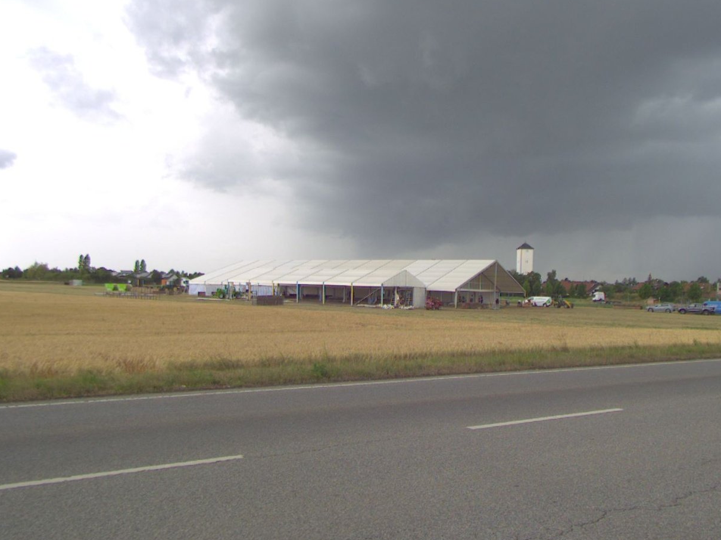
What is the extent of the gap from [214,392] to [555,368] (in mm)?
7726

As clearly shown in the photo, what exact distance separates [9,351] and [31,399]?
6.18m

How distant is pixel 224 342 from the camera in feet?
54.1

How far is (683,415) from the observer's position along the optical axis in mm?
8002

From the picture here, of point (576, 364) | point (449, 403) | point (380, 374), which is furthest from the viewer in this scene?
point (576, 364)

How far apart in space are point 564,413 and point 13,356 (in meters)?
11.3

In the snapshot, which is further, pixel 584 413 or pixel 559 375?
pixel 559 375

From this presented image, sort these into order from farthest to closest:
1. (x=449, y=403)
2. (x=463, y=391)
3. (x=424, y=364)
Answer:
(x=424, y=364)
(x=463, y=391)
(x=449, y=403)

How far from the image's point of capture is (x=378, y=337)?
19.2m

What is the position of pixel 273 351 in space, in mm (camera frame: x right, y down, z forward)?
(-2175, 1944, 14480)

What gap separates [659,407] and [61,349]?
41.1 ft

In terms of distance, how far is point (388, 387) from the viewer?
388 inches

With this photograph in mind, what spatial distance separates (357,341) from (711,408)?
33.5 feet

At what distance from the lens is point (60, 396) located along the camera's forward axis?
27.2 ft

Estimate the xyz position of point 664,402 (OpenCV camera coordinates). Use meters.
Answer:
(4.60, 1.93, 8.96)

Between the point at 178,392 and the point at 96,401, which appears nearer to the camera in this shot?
the point at 96,401

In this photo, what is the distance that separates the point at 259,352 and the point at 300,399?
19.9 feet

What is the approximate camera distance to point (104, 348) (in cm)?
1430

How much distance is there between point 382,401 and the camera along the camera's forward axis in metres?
8.42

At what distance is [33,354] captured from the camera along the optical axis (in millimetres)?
12695

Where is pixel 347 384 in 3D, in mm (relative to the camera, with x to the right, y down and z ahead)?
(-225, 1911, 10082)

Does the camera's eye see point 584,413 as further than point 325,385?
No

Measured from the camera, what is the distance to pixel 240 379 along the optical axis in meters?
10.1
